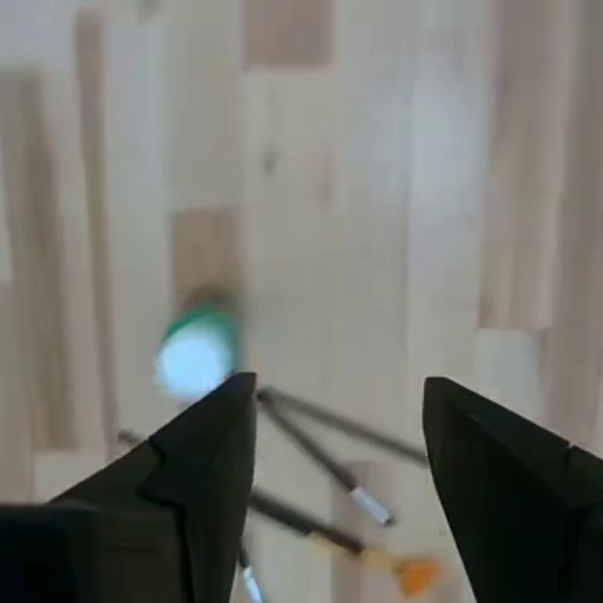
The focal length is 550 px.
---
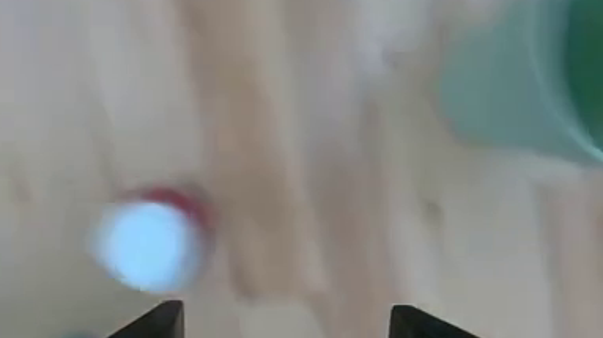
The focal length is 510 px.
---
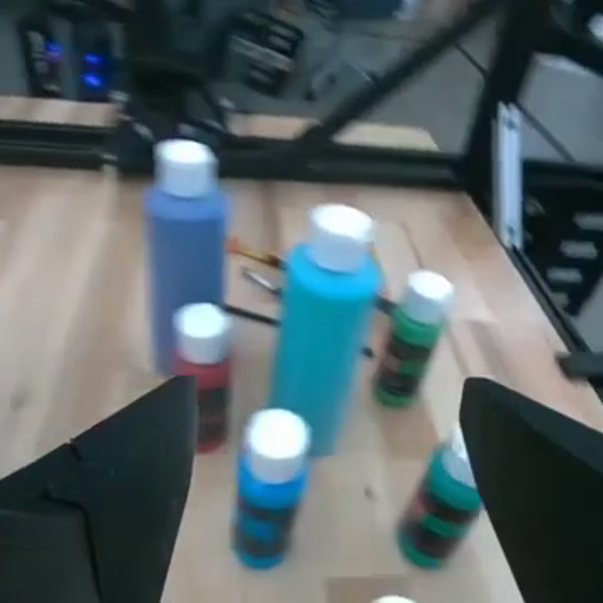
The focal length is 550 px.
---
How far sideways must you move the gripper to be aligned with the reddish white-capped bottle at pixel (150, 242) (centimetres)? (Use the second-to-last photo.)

It comes to 3.8 centimetres to the left.

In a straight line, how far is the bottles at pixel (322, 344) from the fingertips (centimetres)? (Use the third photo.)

I estimate 17.0 centimetres.

